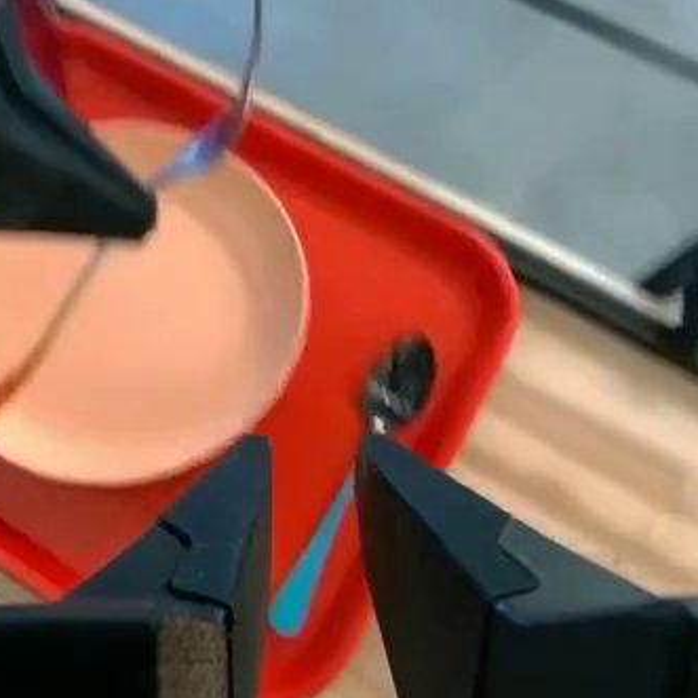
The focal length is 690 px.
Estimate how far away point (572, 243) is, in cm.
147.4
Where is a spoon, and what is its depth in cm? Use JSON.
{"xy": [399, 382], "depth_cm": 44.3}
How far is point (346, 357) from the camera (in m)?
0.47
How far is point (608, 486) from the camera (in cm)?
44.8
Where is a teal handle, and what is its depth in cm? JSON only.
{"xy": [296, 593], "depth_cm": 41.5}
